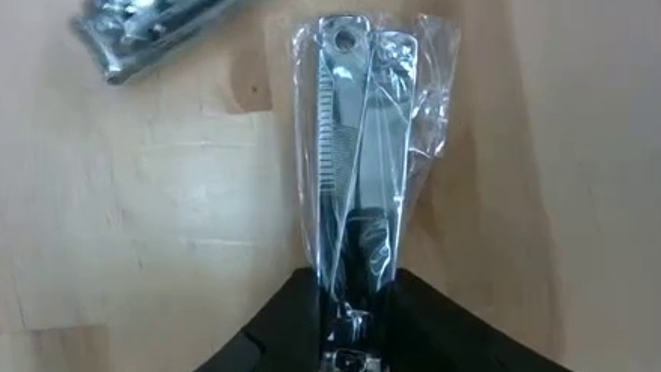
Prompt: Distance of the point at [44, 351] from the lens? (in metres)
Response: Its depth is about 0.110 metres.

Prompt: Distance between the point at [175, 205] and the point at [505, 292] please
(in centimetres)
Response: I get 7.8 centimetres.

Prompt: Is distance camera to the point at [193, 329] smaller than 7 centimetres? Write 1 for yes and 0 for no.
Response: 0

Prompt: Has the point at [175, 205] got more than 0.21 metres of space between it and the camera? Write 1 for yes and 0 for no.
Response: 0

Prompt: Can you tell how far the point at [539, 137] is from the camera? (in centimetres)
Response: The depth is 11.3 centimetres.

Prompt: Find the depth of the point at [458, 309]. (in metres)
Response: The depth is 0.083 metres.

